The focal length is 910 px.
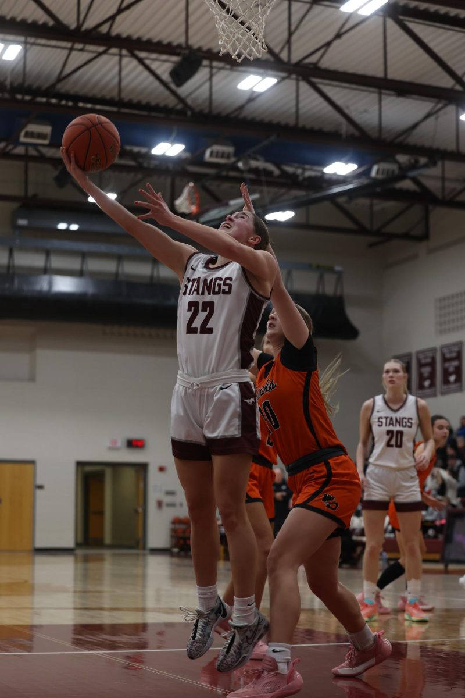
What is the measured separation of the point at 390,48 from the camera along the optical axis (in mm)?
17125

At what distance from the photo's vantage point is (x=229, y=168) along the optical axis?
21391mm

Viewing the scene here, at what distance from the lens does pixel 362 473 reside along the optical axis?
26.7ft

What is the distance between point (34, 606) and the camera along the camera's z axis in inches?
335

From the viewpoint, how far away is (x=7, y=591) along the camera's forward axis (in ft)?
34.2

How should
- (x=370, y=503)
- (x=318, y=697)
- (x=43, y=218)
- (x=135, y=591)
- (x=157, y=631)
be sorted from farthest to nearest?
(x=43, y=218) > (x=135, y=591) > (x=370, y=503) > (x=157, y=631) > (x=318, y=697)

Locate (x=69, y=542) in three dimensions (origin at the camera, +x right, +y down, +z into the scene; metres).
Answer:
(-4.32, 5.14, 24.09)

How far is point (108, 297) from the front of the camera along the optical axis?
23.1 m

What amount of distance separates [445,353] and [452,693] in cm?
2088

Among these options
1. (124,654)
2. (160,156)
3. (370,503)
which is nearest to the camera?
(124,654)

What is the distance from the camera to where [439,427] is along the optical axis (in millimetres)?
10141

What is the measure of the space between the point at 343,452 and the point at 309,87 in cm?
1563

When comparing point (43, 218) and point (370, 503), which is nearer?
point (370, 503)

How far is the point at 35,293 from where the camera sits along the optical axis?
73.5ft

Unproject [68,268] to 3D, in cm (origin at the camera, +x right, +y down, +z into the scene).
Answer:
(-441, -217, 2448)

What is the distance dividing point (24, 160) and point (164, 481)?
9.53 meters

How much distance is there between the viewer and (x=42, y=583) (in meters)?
12.0

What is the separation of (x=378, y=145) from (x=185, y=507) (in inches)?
445

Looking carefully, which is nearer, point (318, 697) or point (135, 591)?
point (318, 697)

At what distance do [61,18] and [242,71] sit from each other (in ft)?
12.2

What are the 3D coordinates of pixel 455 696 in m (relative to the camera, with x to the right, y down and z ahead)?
(1.01, 1.57, 4.11)

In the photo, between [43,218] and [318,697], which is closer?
[318,697]

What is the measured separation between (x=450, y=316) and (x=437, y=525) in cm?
800
